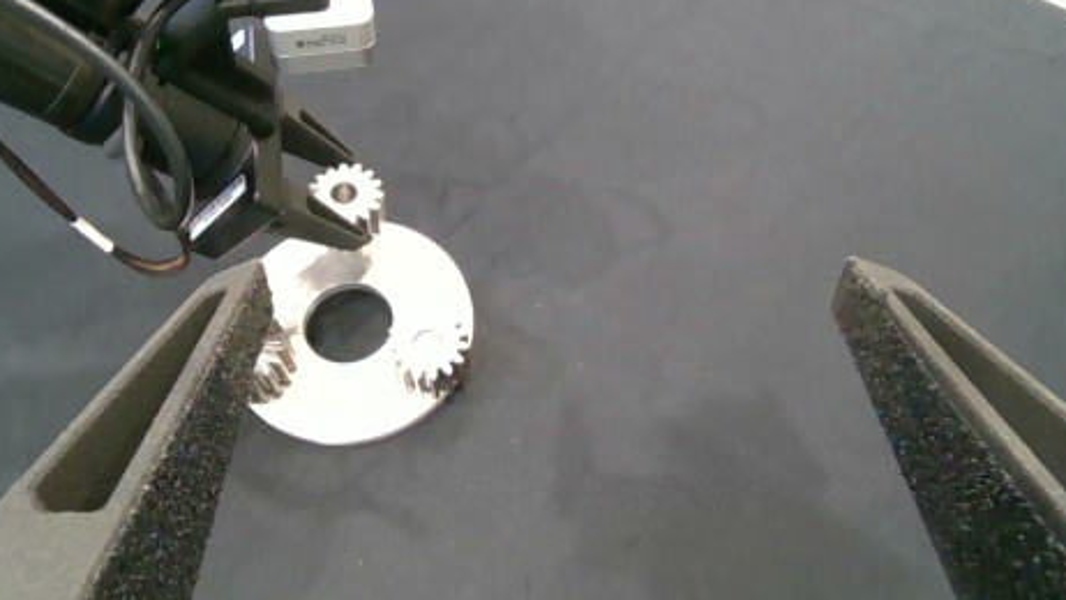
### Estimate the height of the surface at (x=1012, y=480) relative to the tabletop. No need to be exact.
12 inches

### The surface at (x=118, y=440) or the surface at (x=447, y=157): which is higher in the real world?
The surface at (x=118, y=440)

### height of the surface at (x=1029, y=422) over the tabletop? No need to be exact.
11 inches

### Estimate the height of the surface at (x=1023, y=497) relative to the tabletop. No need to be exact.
12 inches

